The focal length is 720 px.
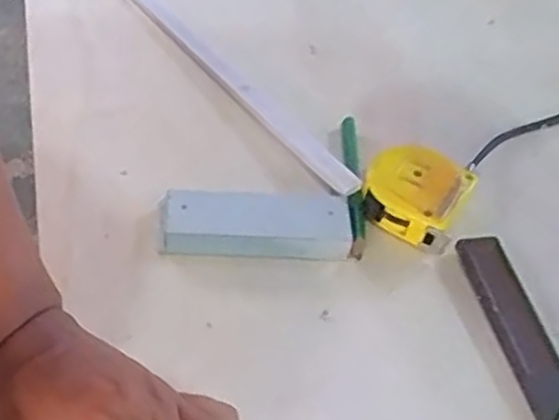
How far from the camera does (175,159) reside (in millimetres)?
515

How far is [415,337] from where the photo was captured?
17.20 inches

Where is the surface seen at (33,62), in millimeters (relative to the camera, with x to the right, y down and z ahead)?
(-204, -121, 586)

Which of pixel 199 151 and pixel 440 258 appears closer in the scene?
pixel 440 258

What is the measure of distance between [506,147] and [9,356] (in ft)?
1.283

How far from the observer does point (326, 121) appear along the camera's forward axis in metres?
0.568

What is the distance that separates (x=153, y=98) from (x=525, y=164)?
0.282 m

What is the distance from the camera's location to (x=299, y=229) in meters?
0.467

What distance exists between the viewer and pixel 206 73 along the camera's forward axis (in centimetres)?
58.9

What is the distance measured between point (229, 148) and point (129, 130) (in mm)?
78

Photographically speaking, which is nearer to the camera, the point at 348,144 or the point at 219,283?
the point at 219,283

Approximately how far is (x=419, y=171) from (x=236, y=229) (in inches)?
5.06

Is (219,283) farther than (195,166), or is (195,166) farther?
(195,166)

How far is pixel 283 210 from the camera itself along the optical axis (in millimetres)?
477

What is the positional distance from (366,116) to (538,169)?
0.427 feet

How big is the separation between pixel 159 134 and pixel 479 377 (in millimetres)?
279

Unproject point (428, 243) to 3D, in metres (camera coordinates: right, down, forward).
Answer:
(0.094, 0.022, 0.476)

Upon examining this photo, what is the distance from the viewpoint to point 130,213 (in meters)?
0.478

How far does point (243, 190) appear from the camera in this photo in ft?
1.614

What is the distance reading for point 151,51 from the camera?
609 mm

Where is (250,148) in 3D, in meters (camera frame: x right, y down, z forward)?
(-0.023, -0.045, 0.538)
